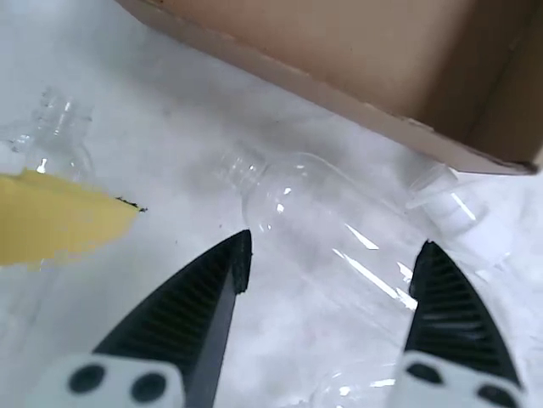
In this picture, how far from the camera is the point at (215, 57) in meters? Around 0.185 m
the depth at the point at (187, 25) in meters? Around 0.137 m
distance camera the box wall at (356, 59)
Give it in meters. Around 0.182 m
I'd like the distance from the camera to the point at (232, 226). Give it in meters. Around 0.190 m
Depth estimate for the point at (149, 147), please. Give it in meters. Around 0.190 m
